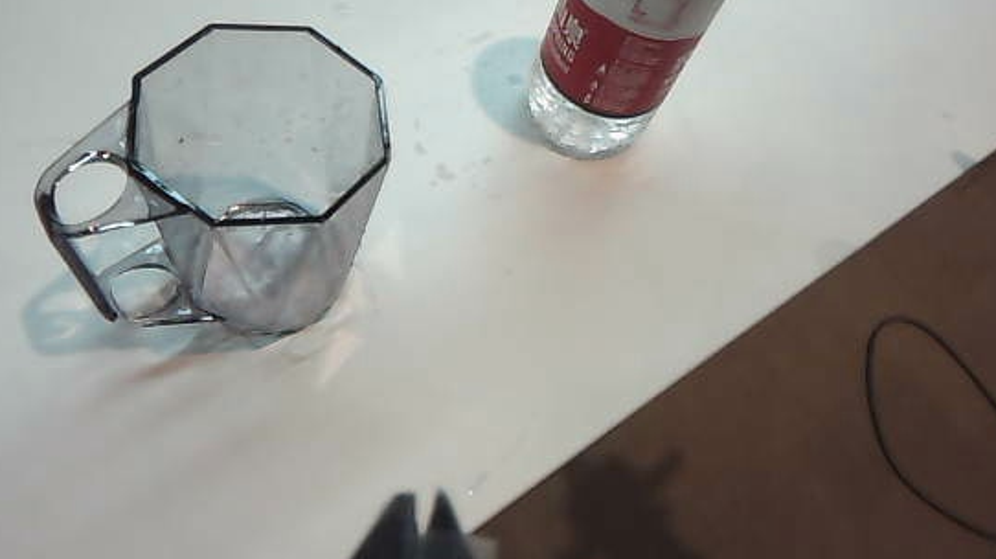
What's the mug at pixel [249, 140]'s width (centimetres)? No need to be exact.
9 centimetres.

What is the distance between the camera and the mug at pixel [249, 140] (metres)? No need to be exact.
0.33 metres.

